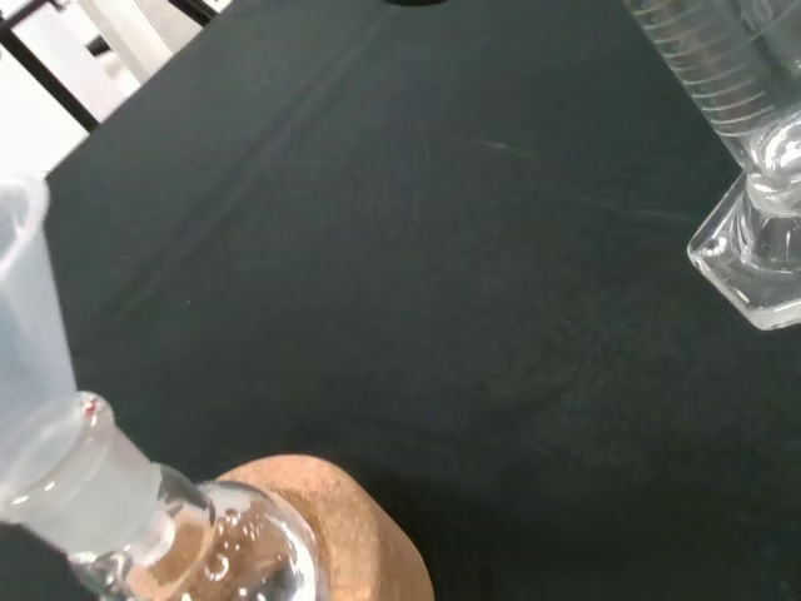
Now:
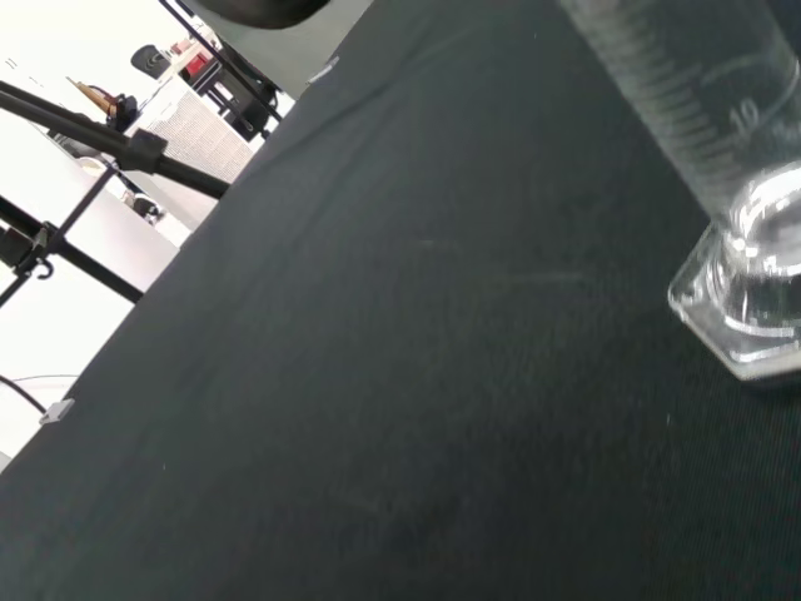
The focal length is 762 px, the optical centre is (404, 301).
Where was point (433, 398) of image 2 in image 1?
[521, 298]
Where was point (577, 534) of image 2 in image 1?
[689, 443]
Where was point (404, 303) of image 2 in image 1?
[477, 199]
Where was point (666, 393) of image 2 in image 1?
[778, 342]
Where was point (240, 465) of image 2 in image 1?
[290, 317]
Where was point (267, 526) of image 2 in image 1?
[333, 380]
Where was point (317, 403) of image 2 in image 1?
[378, 275]
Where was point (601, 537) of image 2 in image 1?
[713, 450]
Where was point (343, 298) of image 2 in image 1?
[398, 177]
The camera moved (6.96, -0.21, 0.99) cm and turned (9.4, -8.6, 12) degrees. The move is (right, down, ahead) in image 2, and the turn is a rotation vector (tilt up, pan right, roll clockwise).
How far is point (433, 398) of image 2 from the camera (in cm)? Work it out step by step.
Match in image 1: (521, 298)
Lens distortion: small
With the camera's turn undone = (521, 298) rotated by (-9.4, 8.6, -12) degrees = (653, 388)
Disparity in x = 653 − 433 = 220 px
Pixels from centre = 653 − 404 = 249 px
Depth = (focal length × move right − pixels from centre × move ahead) ÷ disparity = (762 × 6.96 − 249 × 0.99) ÷ 220 = (5303.52 − 246.51) ÷ 220 = 5057.01 ÷ 220 = 23.0 cm
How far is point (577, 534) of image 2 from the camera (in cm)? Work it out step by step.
Match in image 1: (689, 443)
Lens distortion: small
With the camera's turn undone = (689, 443) rotated by (-9.4, 8.6, -12) degrees = (884, 509)
Disparity in x = 884 − 577 = 307 px
Pixels from centre = 884 − 404 = 480 px
Depth = (focal length × move right − pixels from centre × move ahead) ÷ disparity = (762 × 6.96 − 480 × 0.99) ÷ 307 = (5303.52 − 475.2) ÷ 307 = 4828.32 ÷ 307 = 15.7 cm
